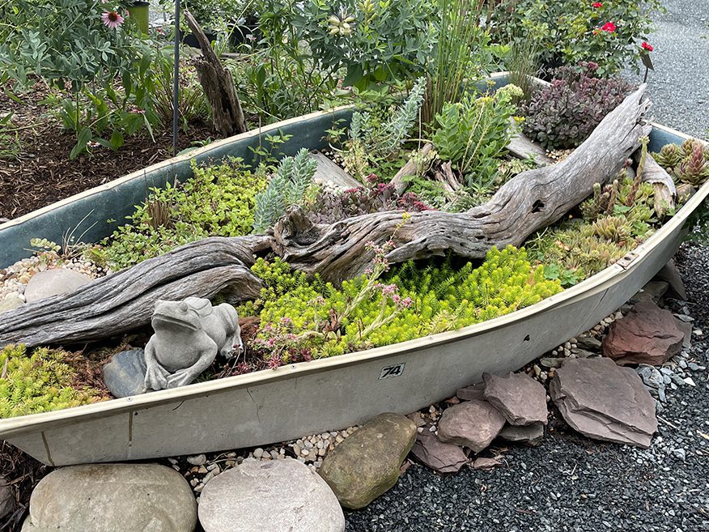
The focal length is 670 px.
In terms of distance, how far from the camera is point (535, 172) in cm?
323

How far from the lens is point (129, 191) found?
9.83 ft

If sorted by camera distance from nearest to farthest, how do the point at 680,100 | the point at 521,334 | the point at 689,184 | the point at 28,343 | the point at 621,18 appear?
the point at 28,343
the point at 521,334
the point at 689,184
the point at 621,18
the point at 680,100

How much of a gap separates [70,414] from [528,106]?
11.1 ft

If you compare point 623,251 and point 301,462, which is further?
point 623,251

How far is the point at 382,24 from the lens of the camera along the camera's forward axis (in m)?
3.58

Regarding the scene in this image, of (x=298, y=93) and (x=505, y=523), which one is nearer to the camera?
(x=505, y=523)

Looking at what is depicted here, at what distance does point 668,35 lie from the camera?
8.64 meters

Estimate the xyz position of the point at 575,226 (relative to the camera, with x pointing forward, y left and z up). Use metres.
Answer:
(3.44, -1.12, 0.20)

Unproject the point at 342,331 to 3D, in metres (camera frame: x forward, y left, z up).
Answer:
(2.53, 0.05, -0.25)

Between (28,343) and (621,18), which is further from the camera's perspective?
(621,18)

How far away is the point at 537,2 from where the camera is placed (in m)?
5.55

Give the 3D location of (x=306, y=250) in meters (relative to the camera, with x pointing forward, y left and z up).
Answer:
(2.63, 0.19, 0.06)

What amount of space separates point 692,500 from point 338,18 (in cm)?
282

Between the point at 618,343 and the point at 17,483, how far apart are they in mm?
2584

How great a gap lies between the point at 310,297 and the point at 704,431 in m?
1.73

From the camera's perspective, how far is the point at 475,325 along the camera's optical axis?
8.01 feet

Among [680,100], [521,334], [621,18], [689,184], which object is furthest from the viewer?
[680,100]

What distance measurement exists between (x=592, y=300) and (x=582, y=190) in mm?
781

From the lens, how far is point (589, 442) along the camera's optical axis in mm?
2722

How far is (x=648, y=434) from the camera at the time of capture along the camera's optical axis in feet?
8.96

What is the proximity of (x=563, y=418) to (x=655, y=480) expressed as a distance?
1.29 ft

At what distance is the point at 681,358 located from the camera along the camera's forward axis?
322 centimetres
